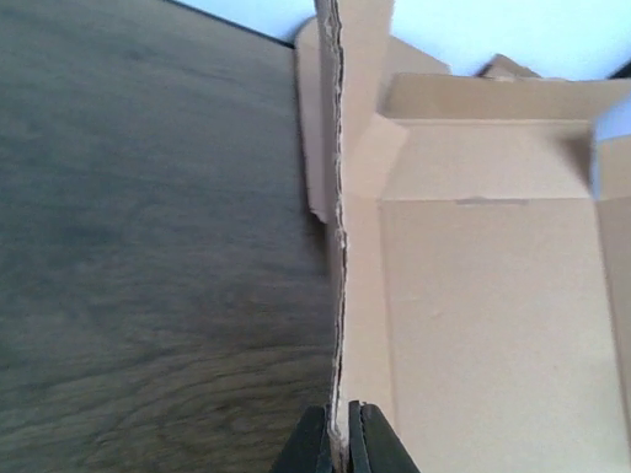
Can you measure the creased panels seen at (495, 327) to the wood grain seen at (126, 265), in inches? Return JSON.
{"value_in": 10.2}

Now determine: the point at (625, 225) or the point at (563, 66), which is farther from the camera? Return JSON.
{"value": "point at (563, 66)"}

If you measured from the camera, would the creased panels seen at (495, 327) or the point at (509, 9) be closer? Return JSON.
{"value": "creased panels seen at (495, 327)"}

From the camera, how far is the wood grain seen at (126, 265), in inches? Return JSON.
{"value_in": 12.7}

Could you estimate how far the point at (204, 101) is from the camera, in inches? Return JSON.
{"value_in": 17.6}

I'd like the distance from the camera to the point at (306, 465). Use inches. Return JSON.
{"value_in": 2.6}

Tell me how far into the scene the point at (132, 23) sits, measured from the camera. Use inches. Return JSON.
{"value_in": 17.7}

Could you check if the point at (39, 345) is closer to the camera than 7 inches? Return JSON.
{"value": false}

